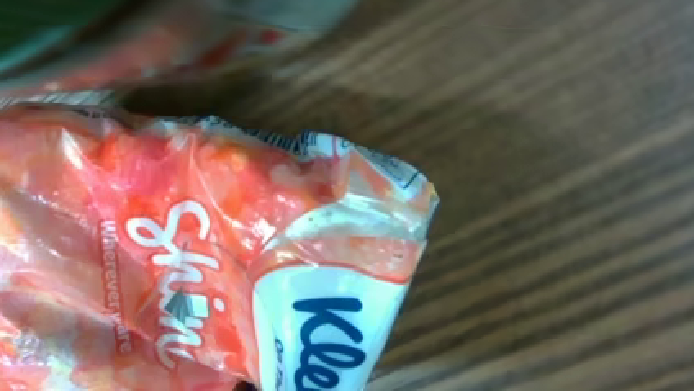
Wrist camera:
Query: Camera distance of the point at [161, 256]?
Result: Around 0.080 m.
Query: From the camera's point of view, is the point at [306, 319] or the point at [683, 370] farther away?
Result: The point at [683, 370].
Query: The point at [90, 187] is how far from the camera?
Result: Around 0.078 m.
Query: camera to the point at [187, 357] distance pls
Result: Around 0.084 m.
